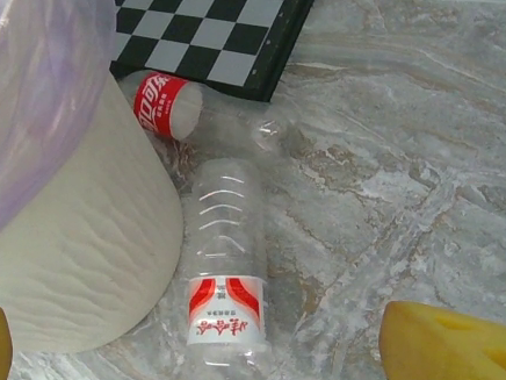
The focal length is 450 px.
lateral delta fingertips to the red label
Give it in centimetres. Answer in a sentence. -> The side-to-side move that centers the gripper on the red label is 2.3 cm left.
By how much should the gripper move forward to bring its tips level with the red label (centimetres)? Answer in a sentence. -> The along-axis distance from the fingertips to the red label works out to 35.7 cm.
